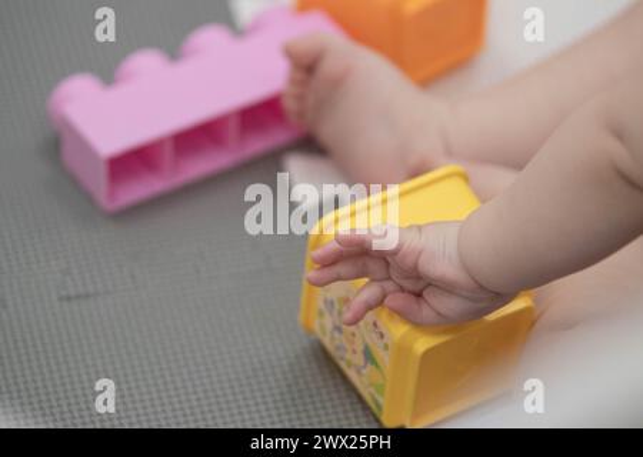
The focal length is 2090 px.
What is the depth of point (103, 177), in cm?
80.0
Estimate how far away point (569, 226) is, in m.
0.67
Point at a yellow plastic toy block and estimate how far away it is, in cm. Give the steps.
Location: (409, 349)
Edge pixels: (375, 194), (443, 417)
Size in the image = √((443 - 375)² + (417 - 194)²) = 233 px
True size ≈ 8.2 cm
Depth = focal length × true size / size in the image = 2090 × 8.2 / 233 = 73.6 cm
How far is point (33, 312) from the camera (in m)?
0.77
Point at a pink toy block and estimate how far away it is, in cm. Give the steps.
Location: (179, 112)
Edge pixels: (65, 163), (339, 32)
Size in the image = √((339 - 65)² + (163 - 32)²) = 304 px
True size ≈ 11.9 cm
Depth = focal length × true size / size in the image = 2090 × 11.9 / 304 = 81.8 cm
